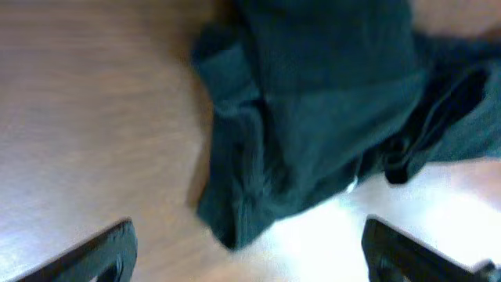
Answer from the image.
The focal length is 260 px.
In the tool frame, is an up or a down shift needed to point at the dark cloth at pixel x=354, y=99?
up
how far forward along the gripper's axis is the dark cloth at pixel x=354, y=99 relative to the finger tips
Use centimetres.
roughly 6.4 cm
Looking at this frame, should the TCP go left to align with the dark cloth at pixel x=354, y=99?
no
